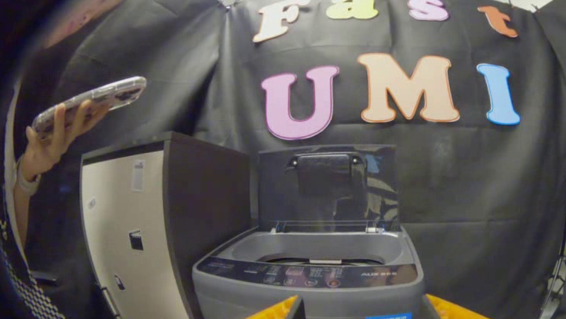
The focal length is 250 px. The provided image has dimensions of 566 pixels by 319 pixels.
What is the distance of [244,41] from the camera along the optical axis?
0.998 meters

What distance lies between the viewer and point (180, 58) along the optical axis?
35.04 inches

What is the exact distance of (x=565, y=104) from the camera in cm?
50.3

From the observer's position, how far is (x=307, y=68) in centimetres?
88.0

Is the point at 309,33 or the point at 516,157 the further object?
the point at 309,33

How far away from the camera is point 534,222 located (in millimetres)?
512

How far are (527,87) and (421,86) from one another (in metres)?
0.450

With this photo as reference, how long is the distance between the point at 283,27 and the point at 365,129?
2.149 feet

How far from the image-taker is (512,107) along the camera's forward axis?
0.599 m

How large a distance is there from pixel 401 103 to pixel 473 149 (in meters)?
0.298

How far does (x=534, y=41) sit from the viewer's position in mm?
570

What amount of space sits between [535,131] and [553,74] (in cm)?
37.5

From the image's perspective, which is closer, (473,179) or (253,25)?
(473,179)

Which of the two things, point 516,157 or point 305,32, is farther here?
point 305,32

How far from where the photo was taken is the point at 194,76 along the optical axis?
918 mm

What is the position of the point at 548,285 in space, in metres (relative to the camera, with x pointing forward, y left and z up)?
(0.423, -0.978, -0.536)

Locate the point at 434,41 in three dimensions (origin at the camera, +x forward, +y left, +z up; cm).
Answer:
(73.7, -50.7, 54.7)

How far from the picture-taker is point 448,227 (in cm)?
62.7

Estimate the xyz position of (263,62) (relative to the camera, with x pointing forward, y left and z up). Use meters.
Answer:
(0.950, 0.105, 0.441)

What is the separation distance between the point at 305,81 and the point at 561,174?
1.050m

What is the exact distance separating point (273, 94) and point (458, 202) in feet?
2.517
